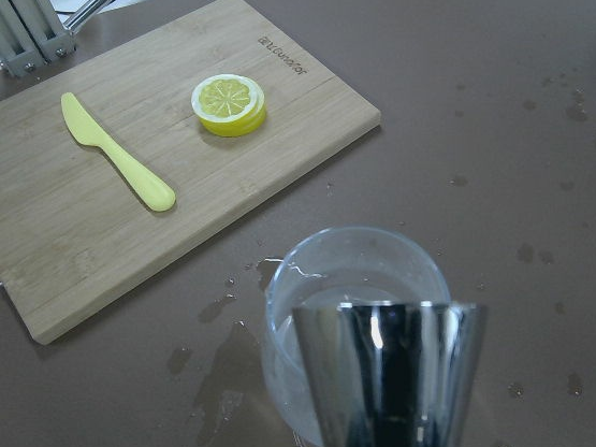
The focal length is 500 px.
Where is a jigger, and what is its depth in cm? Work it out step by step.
Position in the image: (390, 368)
Edges: (309, 385), (470, 385)
Size in the image = 470 − 309 = 161 px
Physical size ≈ 4.2 cm
Distance from the camera = focal length × physical size / size in the image = 500 × 4.2 / 161 = 13.0 cm
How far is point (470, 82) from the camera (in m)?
0.506
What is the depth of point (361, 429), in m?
0.123
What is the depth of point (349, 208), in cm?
42.2
